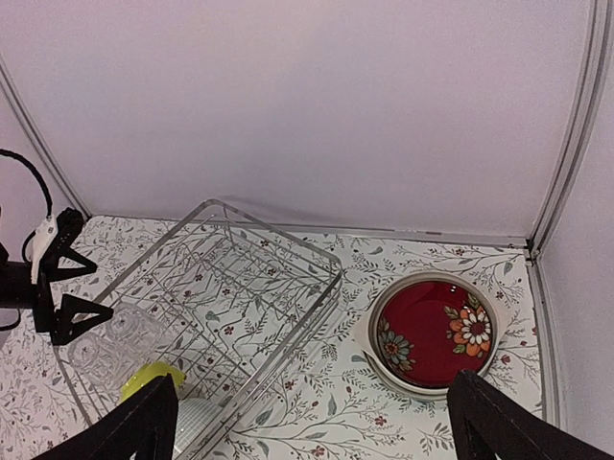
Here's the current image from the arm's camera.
Query: what is distance of the point at (x=582, y=159) to the camera
No need to be exact. Spell it out.
Result: Thirty-seven centimetres
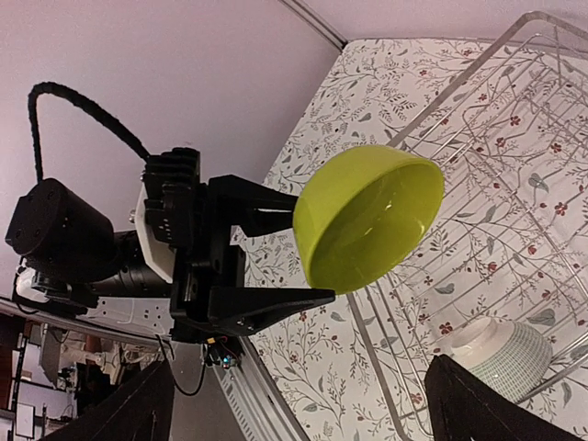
Query: what is distance of the point at (x=395, y=298) to the camera
No need to be exact. Spell it out.
Result: Forty-one centimetres
